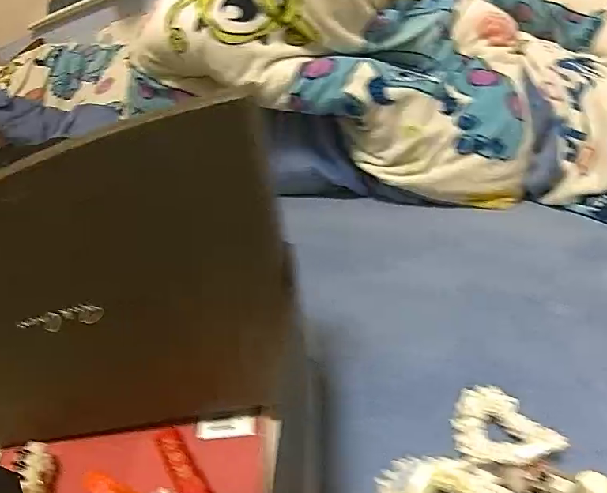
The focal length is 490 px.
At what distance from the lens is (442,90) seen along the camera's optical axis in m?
0.610

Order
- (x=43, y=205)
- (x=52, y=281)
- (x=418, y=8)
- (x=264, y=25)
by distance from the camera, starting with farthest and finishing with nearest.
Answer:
(x=418, y=8) > (x=264, y=25) > (x=52, y=281) > (x=43, y=205)

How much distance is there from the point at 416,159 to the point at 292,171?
18.3 centimetres

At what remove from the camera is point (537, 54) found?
60.4 cm

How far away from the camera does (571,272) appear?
1.513 ft

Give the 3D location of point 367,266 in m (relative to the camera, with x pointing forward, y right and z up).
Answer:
(0.522, 0.069, -0.022)

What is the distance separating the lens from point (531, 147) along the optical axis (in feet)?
1.940

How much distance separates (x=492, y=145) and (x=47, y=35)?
4.775ft

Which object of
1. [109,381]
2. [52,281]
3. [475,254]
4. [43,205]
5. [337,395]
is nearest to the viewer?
[43,205]

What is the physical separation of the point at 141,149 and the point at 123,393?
17.9cm

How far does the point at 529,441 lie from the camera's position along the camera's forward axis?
26.4 cm

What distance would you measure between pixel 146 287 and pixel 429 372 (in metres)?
0.222

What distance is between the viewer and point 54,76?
4.158 ft

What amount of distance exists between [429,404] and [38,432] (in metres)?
0.323

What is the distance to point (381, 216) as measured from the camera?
0.636 meters

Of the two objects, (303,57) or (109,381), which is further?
(303,57)

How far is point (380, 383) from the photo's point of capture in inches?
14.19

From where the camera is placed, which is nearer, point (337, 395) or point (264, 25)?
point (337, 395)

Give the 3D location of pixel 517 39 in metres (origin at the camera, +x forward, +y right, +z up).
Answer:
(0.630, 0.293, 0.329)

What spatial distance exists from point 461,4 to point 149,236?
1.912 ft

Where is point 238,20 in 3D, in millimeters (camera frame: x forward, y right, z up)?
(573, -91, 295)

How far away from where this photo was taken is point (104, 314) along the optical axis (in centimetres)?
29.7

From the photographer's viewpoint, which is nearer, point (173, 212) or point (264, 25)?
point (173, 212)
